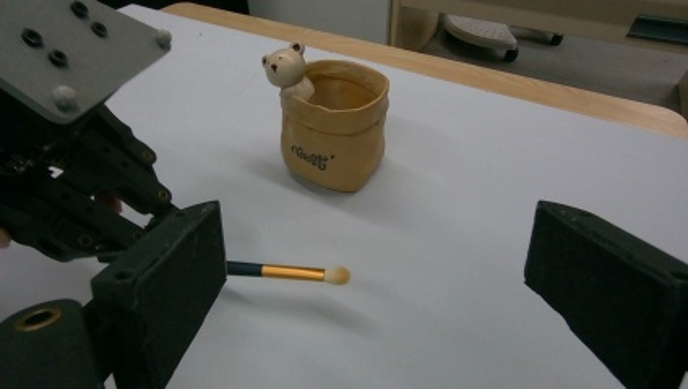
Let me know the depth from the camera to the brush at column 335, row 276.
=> 192 millimeters
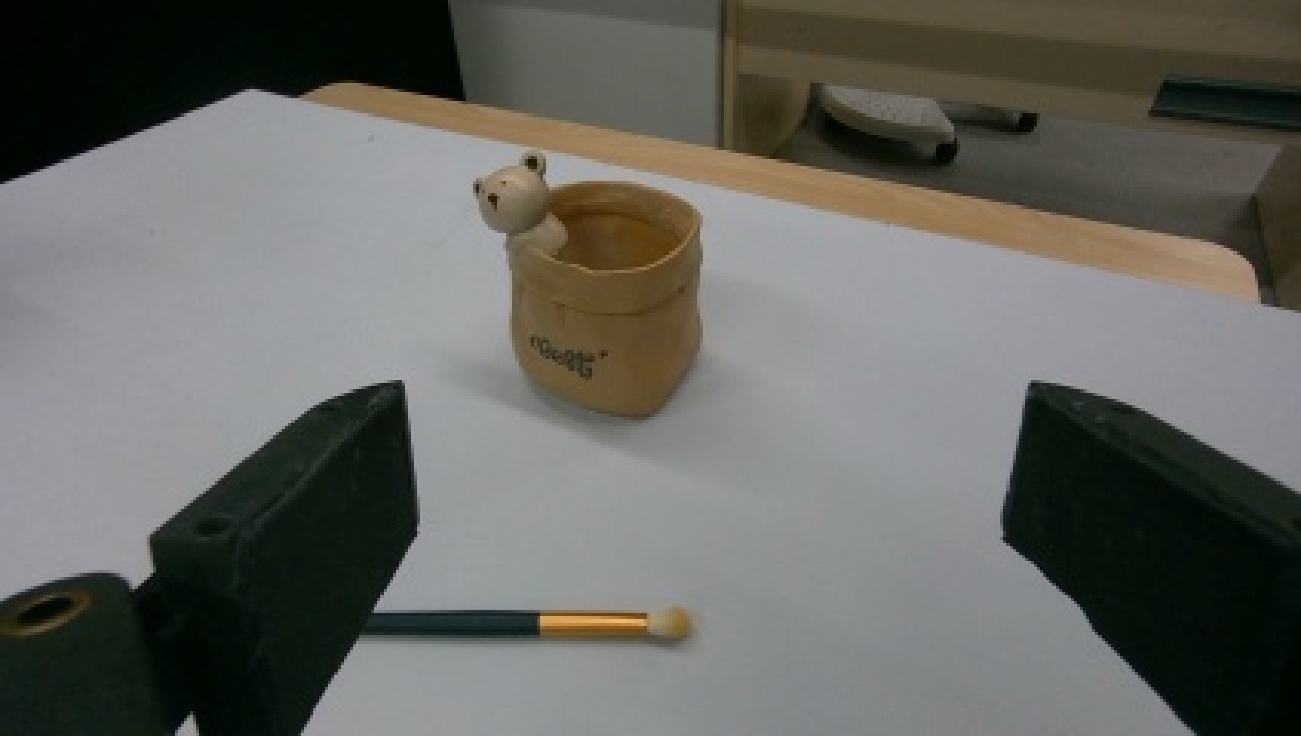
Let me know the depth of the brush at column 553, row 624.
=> 212 millimeters
